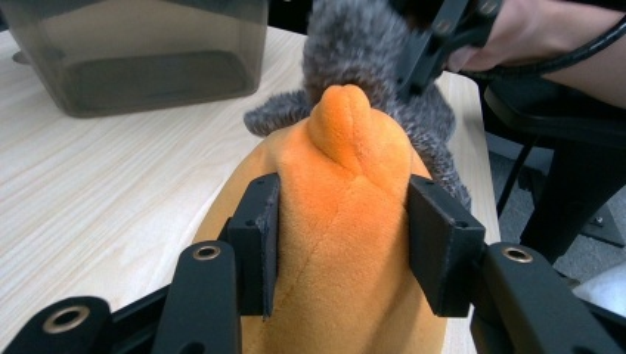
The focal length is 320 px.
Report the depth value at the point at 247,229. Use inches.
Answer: 3 inches
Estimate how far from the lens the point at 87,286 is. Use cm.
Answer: 19 centimeters
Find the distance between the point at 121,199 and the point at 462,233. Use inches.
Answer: 10 inches
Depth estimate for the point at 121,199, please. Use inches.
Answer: 9 inches
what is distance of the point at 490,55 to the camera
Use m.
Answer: 0.23 meters
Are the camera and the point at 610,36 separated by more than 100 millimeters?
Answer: yes
